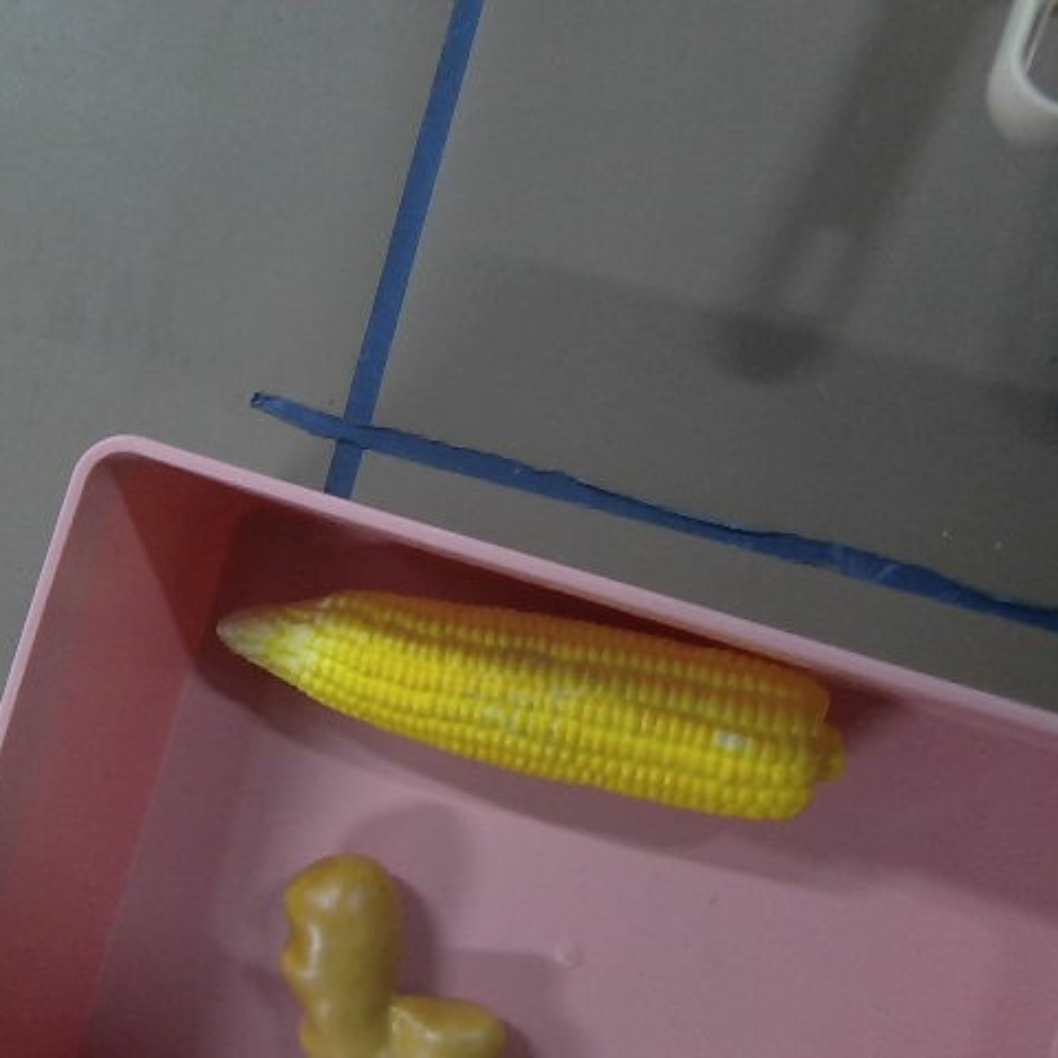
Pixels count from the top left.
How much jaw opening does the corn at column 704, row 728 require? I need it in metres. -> Close to 0.046 metres.
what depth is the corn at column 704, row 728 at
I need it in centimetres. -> The camera is 28.6 centimetres from the corn at column 704, row 728.
